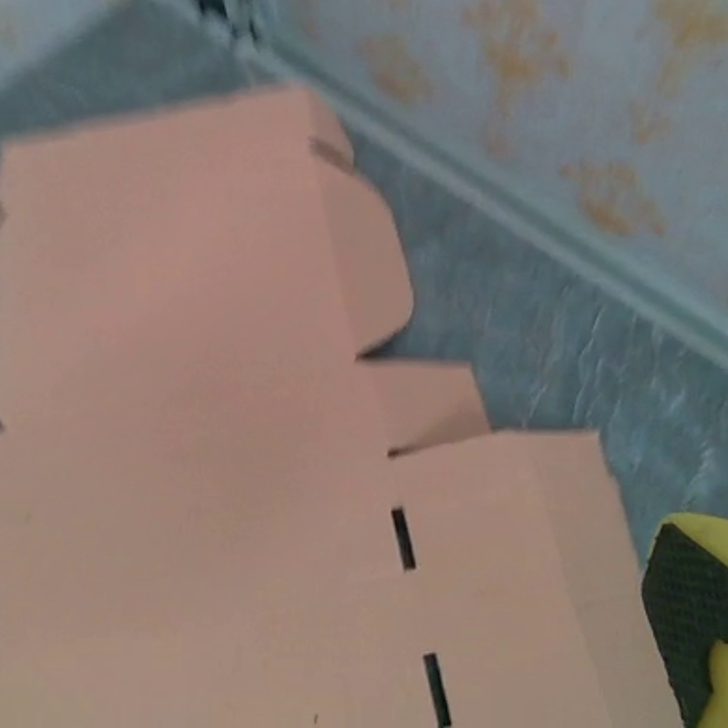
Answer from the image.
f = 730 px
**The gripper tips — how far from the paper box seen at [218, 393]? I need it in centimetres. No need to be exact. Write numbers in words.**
nineteen centimetres

